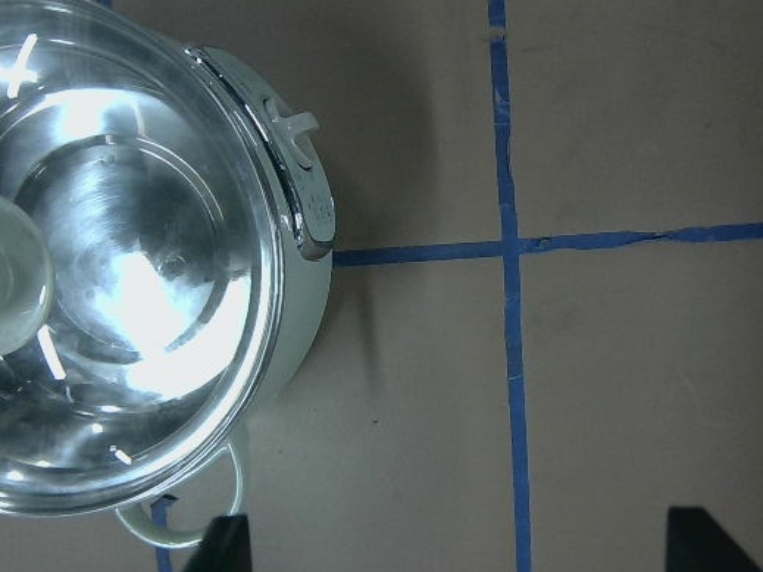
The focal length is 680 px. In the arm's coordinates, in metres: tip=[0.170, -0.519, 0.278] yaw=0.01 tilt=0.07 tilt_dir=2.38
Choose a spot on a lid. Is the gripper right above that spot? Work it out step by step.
Lid: at (103, 234)
Spot straight below the gripper: (446, 342)
Offset right in the picture: about -0.195 m
Offset up in the picture: about 0.073 m
Picture right, in the arm's axes = (cos(yaw), sin(yaw)) = (cos(0.01), sin(0.01)) = (1.000, 0.010)
Picture up, in the arm's axes = (-sin(yaw), cos(yaw)) = (-0.010, 1.000)
Move = offset right * picture right + offset up * picture up = -0.195 * (1.000, 0.010) + 0.073 * (-0.010, 1.000) = (-0.196, 0.071) m
Goal = tip + move = (0.170, -0.519) + (-0.196, 0.071) = (-0.026, -0.448) m
Distance to move = sqrt((-0.196)^2 + 0.071^2) = 0.208 m
Lined up (within 0.02 m)? 0.208 >= 0.02, so no
